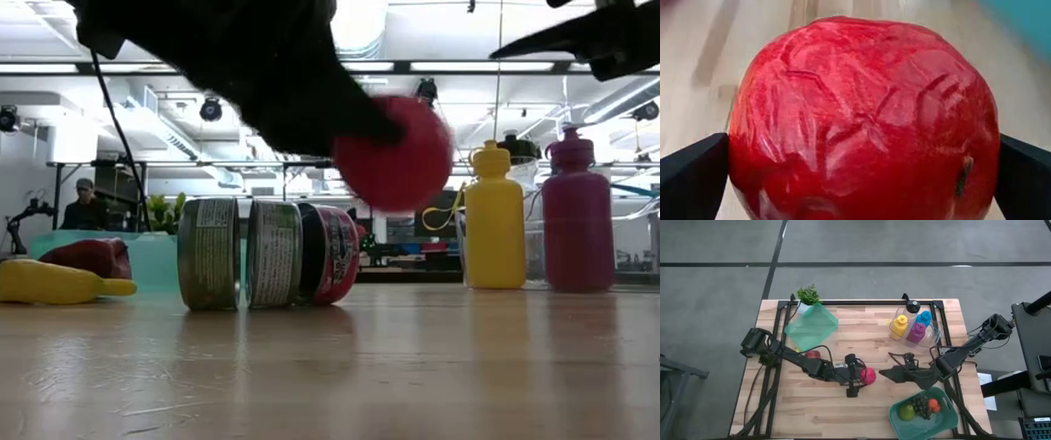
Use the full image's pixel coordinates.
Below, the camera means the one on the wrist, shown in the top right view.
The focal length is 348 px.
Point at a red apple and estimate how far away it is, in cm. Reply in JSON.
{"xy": [862, 146], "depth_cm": 7.6}
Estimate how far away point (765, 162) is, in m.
0.084
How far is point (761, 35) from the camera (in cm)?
31.5
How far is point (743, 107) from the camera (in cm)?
9.5
